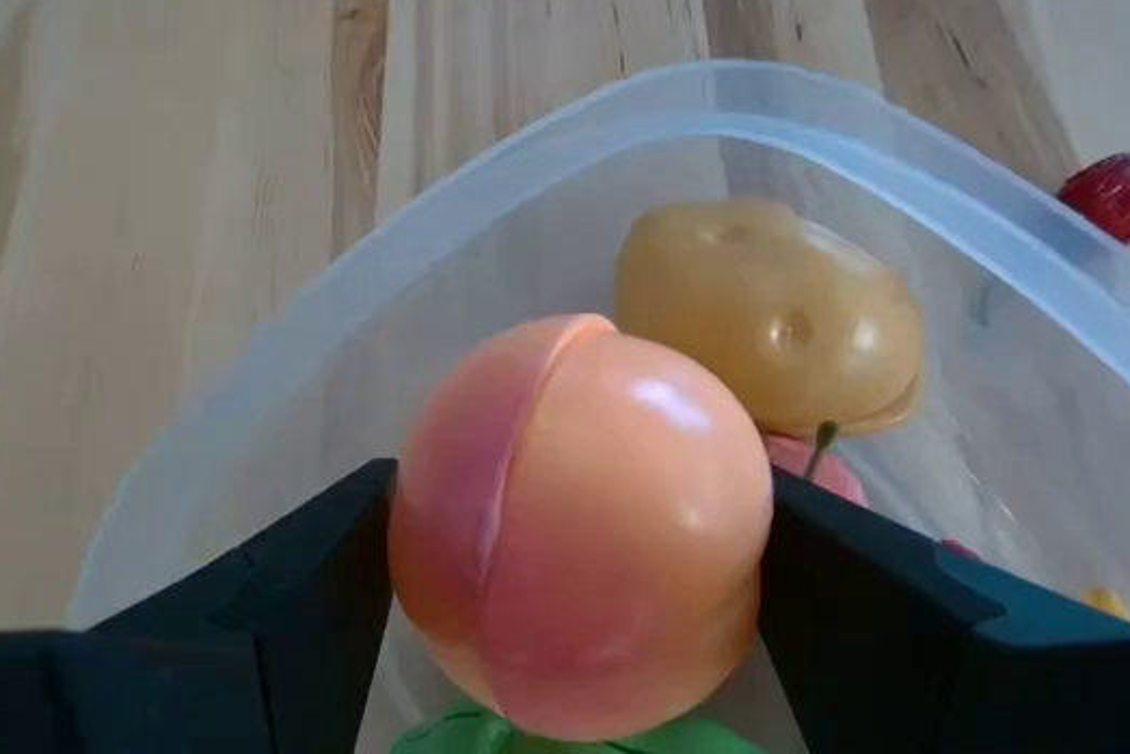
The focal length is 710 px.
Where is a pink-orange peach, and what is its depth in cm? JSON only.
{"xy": [582, 526], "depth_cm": 7.7}
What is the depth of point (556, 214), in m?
0.170
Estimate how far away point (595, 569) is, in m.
0.077
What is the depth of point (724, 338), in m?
0.118
